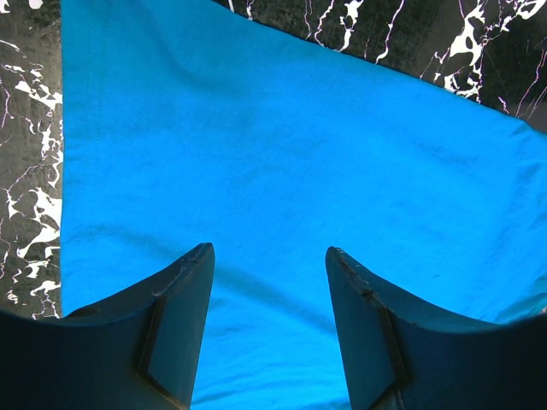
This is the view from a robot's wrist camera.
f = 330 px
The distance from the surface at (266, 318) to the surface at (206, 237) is 0.120 m.
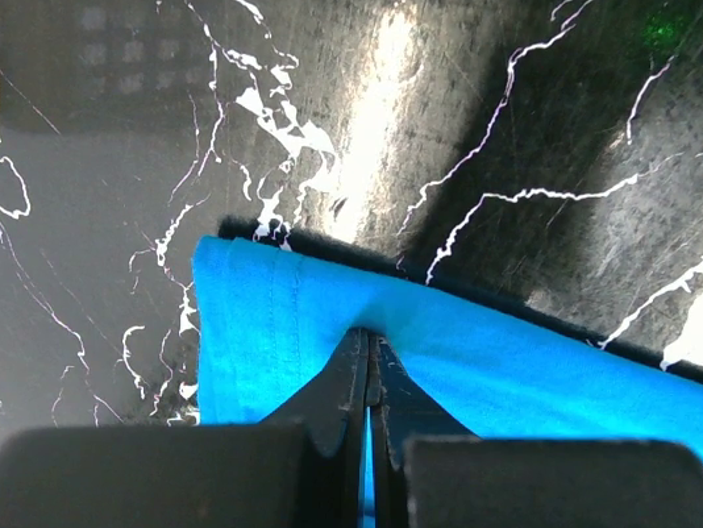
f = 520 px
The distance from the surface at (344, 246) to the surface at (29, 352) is 0.153 m.
